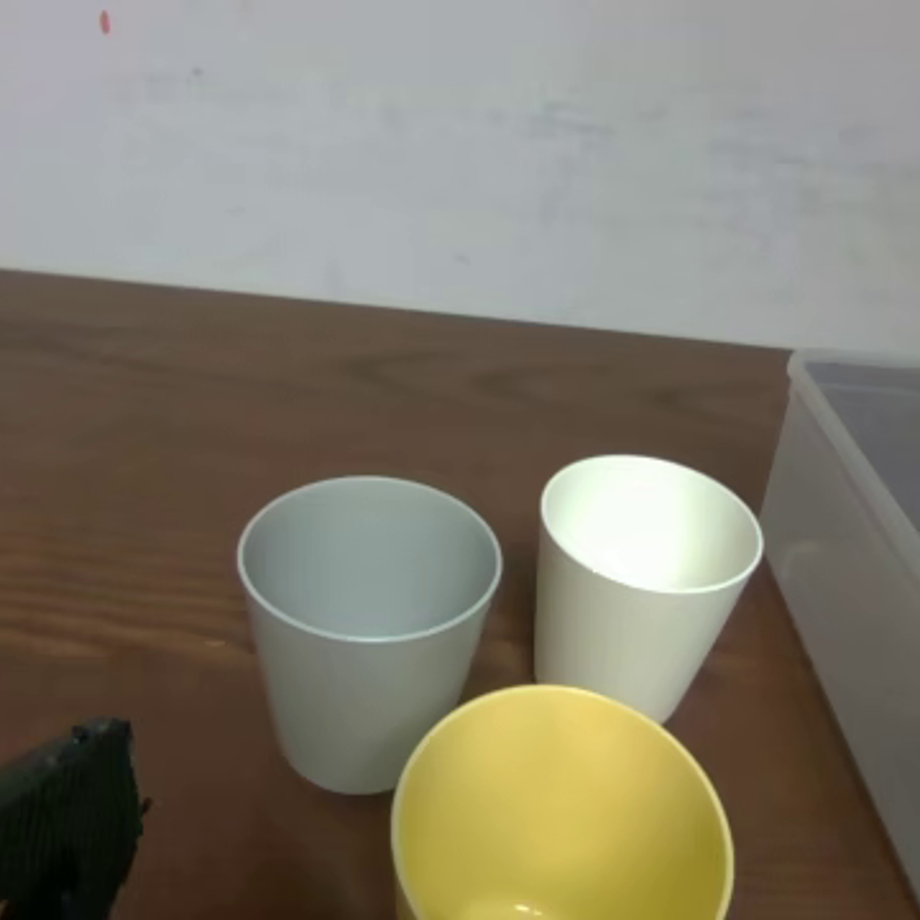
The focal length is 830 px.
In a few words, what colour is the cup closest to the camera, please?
It is yellow
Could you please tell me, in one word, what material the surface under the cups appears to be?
Wood
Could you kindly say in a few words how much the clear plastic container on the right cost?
Can't tell from the photo
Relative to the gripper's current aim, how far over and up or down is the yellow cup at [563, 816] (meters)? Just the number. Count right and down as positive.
[+0.01, +0.11]
